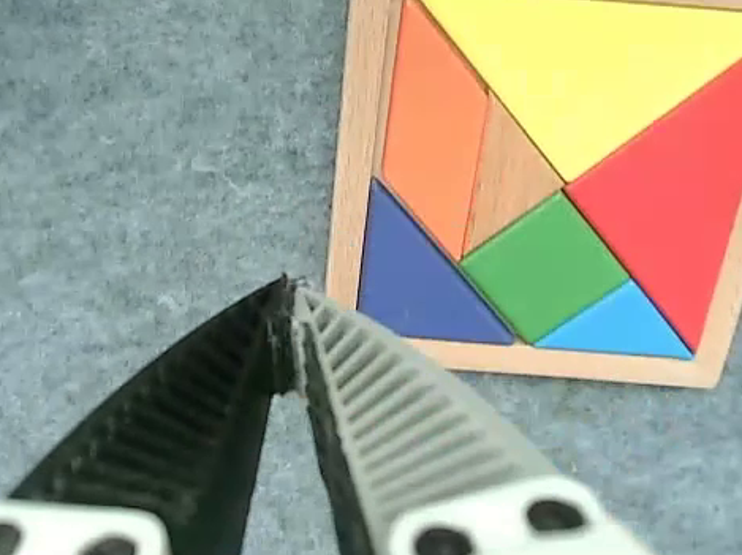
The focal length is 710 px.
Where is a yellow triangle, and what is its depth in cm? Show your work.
Pixel: (594, 71)
Opposite edges: (586, 169), (600, 1)
Apparent size = √((600 - 586)² + (169 - 1)²) = 169 px
True size ≈ 4.4 cm
Depth = focal length × true size / apparent size = 710 × 4.4 / 169 = 18.5 cm
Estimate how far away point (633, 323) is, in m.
0.210
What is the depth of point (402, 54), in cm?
18.5
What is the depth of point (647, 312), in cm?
20.8
